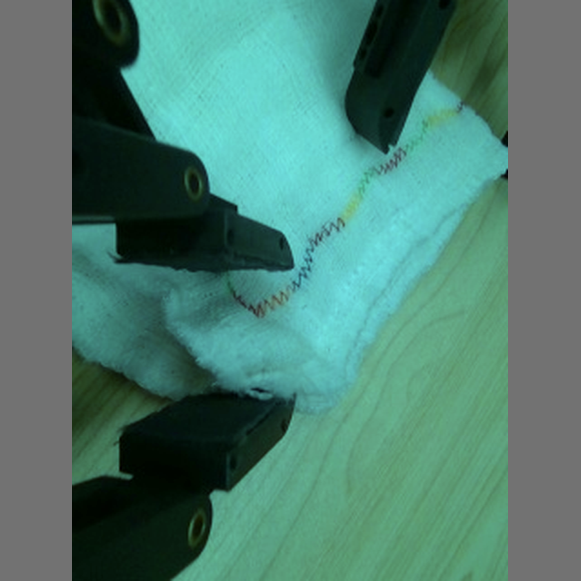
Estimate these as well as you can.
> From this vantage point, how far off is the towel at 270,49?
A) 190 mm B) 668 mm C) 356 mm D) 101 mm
D) 101 mm
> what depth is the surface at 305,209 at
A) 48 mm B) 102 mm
B) 102 mm
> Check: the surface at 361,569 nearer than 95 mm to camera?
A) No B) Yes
A) No
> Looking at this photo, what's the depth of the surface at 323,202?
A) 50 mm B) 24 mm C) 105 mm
C) 105 mm
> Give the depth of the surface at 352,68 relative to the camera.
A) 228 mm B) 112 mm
B) 112 mm
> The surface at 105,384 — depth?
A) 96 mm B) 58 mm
A) 96 mm
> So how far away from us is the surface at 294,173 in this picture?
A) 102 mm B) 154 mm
A) 102 mm
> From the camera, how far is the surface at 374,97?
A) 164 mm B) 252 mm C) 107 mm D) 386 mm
C) 107 mm
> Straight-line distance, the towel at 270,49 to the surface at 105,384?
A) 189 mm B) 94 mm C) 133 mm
B) 94 mm
